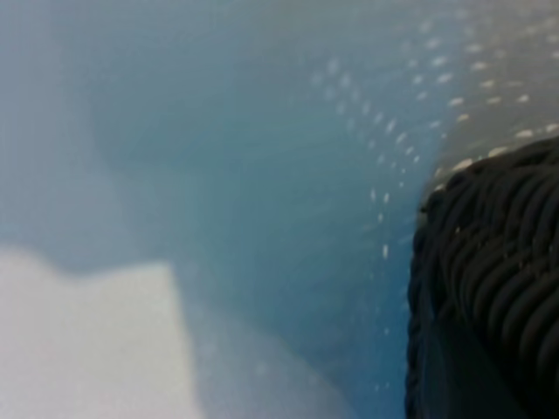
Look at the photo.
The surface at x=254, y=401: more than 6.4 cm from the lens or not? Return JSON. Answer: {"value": true}
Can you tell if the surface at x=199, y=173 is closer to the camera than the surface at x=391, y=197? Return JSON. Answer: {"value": true}
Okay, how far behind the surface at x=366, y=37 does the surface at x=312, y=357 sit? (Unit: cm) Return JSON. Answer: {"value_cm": 3.4}
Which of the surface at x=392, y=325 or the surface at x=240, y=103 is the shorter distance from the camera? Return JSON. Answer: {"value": "surface at x=240, y=103"}
